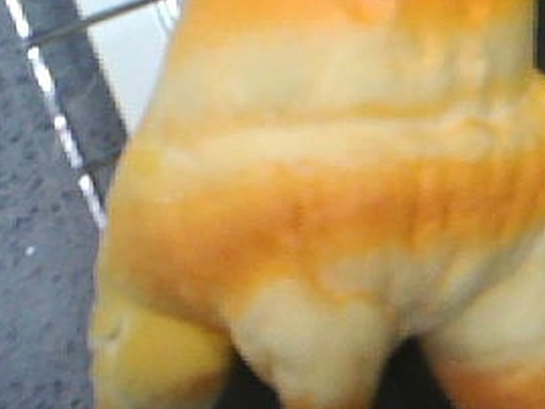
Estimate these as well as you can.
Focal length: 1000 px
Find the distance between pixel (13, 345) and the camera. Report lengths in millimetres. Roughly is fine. ~235 mm
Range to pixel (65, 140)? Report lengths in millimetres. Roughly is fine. ~237 mm
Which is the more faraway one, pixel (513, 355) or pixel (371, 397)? pixel (513, 355)
